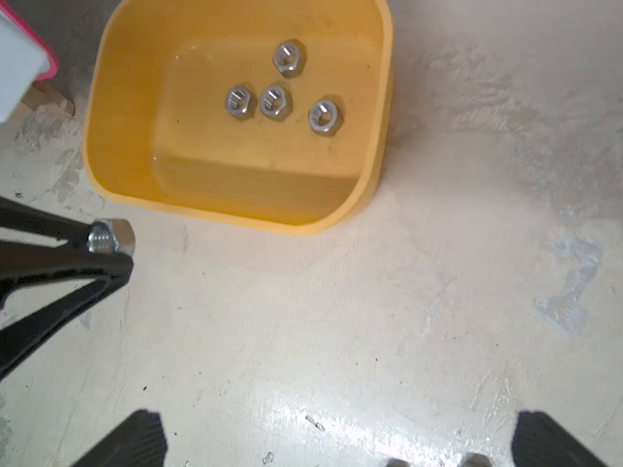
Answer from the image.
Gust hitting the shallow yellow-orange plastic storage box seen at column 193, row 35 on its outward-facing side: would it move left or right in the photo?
right
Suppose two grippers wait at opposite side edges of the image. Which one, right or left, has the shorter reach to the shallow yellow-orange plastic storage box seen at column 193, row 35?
left
